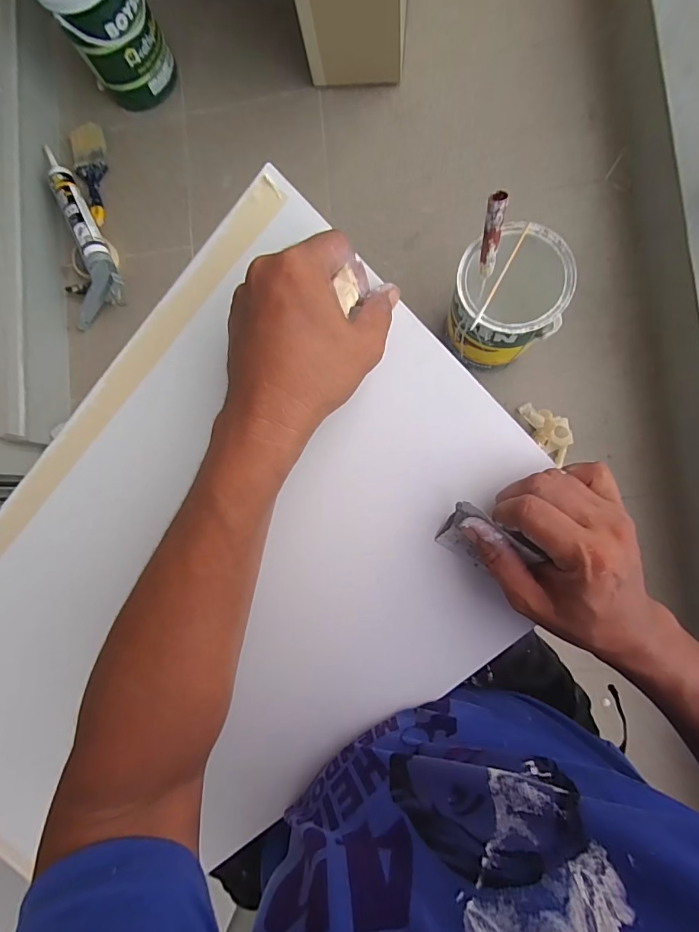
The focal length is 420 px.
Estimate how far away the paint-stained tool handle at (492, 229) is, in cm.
60.6
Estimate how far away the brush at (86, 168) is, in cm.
92.1
